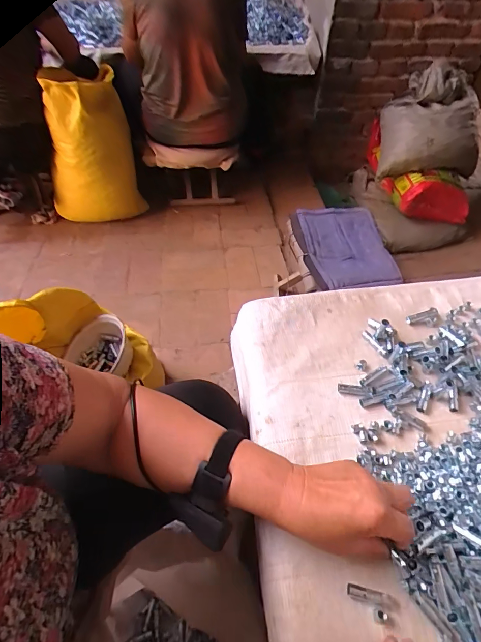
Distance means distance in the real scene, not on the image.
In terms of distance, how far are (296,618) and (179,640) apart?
489 millimetres

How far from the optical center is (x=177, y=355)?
3.650 ft

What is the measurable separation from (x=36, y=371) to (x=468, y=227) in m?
2.398

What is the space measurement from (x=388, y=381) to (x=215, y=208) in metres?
1.282

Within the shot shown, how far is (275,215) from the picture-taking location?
1742mm

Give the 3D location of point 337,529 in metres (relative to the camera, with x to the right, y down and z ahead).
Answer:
(0.086, 0.185, 0.324)

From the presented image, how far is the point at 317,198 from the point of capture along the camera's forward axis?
6.219 feet

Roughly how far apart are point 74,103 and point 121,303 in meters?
0.619

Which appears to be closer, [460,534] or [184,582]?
[460,534]

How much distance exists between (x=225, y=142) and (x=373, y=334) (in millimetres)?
1059

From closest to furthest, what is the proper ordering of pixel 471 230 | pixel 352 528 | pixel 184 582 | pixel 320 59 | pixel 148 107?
pixel 352 528 → pixel 184 582 → pixel 148 107 → pixel 320 59 → pixel 471 230

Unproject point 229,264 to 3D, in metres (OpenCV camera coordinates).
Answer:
(-0.043, -0.215, 1.384)

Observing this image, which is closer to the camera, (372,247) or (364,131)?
(372,247)

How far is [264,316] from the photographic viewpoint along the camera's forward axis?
554 millimetres

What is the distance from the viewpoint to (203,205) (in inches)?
62.62

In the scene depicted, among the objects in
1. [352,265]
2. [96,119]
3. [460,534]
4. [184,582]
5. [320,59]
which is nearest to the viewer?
[460,534]

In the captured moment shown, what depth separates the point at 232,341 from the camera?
59.5cm

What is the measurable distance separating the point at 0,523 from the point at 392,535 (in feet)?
1.102

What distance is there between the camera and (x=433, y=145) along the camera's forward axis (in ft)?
5.461

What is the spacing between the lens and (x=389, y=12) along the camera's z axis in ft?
5.514

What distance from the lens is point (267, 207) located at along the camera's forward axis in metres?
1.742

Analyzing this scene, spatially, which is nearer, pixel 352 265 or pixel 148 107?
pixel 352 265

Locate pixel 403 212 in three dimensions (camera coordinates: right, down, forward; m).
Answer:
(0.820, -0.544, 1.829)
